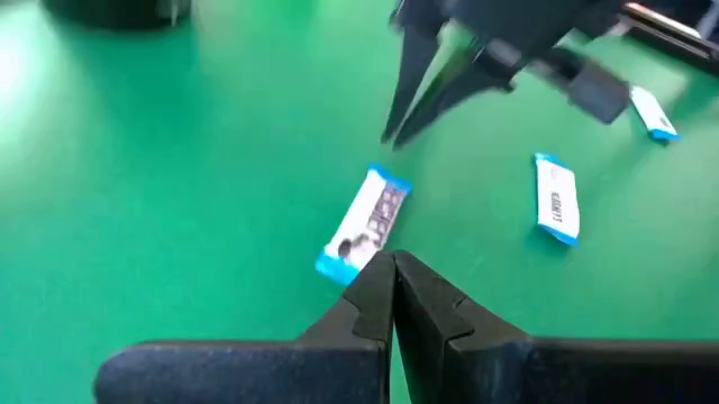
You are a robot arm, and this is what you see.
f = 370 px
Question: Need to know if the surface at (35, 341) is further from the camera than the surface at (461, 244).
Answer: no

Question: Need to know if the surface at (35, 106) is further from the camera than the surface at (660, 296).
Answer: no

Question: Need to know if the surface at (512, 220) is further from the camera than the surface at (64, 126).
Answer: yes

